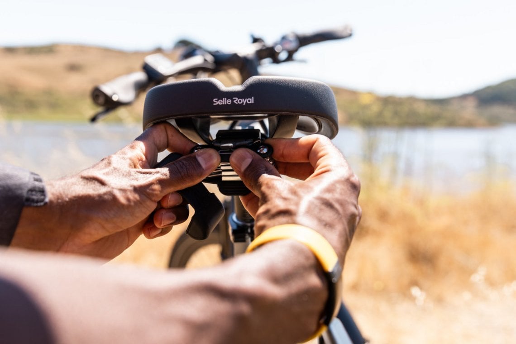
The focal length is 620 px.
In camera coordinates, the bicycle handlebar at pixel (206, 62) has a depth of 127.0 centimeters.
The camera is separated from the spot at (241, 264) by 62.9 centimeters.
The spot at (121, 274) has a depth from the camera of 57.8 centimeters.
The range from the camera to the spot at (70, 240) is 90.6 centimeters.
